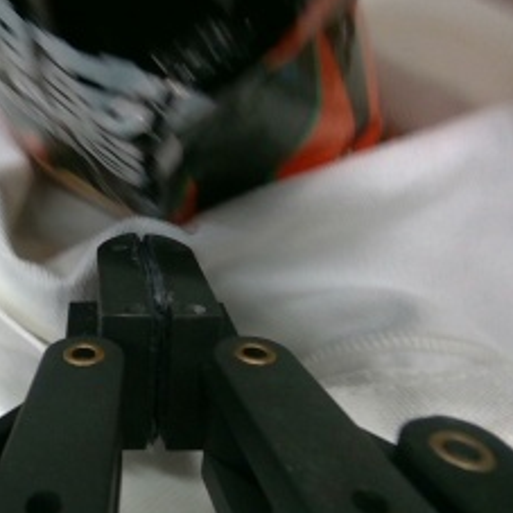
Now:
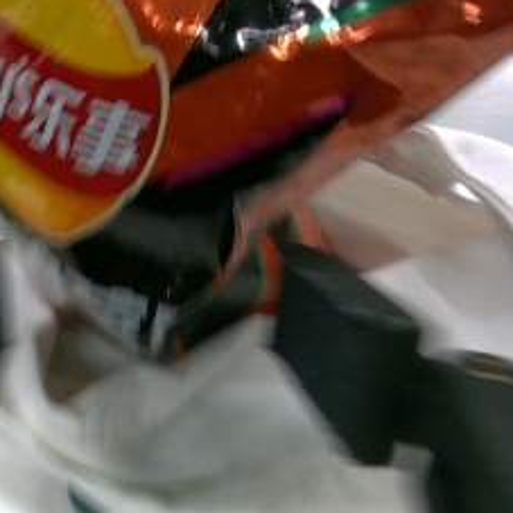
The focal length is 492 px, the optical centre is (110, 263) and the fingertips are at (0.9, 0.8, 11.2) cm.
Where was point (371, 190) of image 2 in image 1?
[432, 36]
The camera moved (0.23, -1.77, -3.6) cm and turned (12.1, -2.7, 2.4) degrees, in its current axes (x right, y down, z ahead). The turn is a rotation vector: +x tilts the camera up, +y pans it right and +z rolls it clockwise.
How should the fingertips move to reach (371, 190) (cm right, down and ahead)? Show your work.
In image 1: (432, 36)
Lens distortion: small
Corrected for the turn = (432, 36) rotated by (-12.1, 2.7, -2.4) degrees = (433, 135)
Disparity in x = 433 - 371 = 62 px
Pixels from centre = 433 - 110 = 323 px
Depth = (focal length * move right - pixels from centre * move ahead) / disparity = (492 * 0.23 - 323 * (-3.6)) / 62 = (113.16 - (-1162.8)) / 62 = 1275.96 / 62 = 20.6 cm
Right of the camera = (x - centre x) * depth / focal length = (371 - 110) * 20.6 / 492 = 10.9 cm
Down from the camera = (y - centre y) * depth / focal length = (190 - 263) * 20.6 / 492 = -3.1 cm
Offset = (right, down, depth) - fingertips = (10.9, -3.1, 20.6) - (0.9, 0.8, 11.2) = (10.0, -3.9, 9.4) cm
Between the fingers? no
